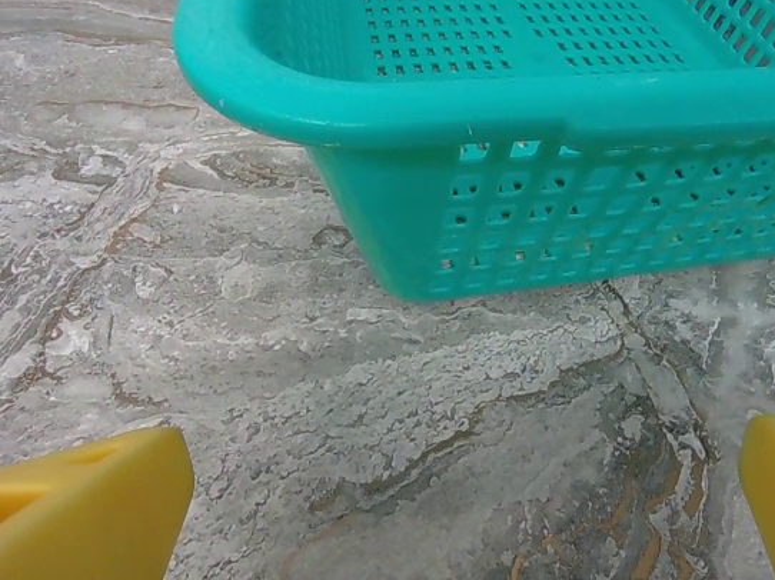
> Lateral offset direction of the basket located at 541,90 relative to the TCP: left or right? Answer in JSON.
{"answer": "right"}
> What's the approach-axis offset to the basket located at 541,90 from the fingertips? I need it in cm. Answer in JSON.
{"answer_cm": 1.8}
